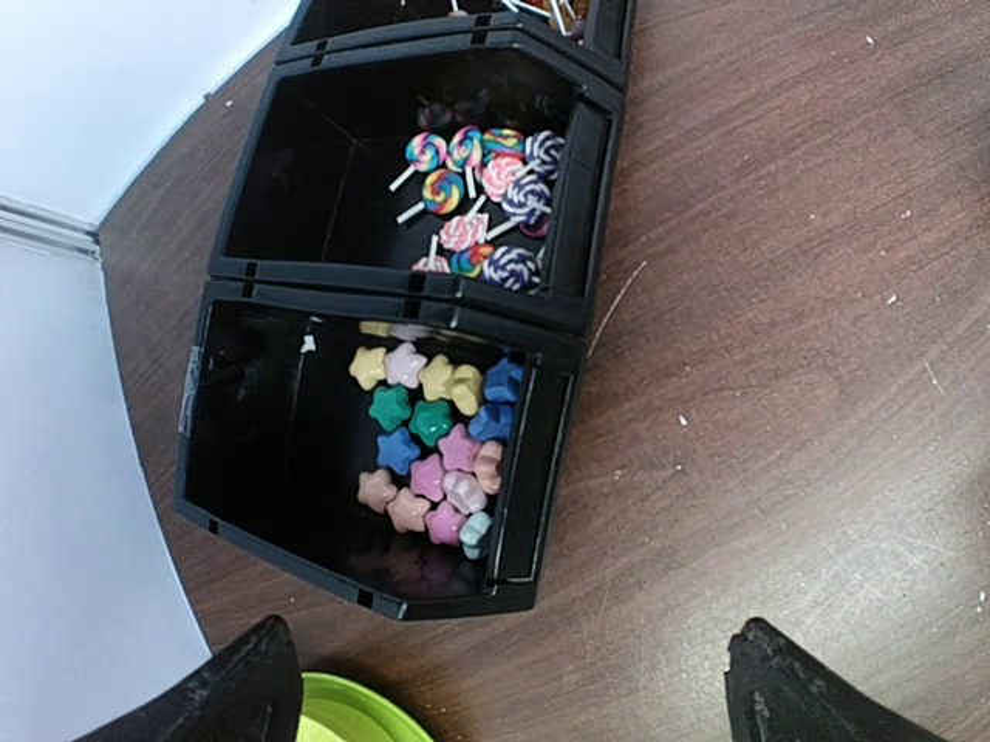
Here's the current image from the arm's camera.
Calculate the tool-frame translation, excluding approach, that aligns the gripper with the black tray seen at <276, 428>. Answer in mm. Left 137 mm, down 51 mm.
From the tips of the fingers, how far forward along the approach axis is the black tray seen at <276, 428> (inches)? 7.1 in.
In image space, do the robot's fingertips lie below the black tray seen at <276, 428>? Yes.
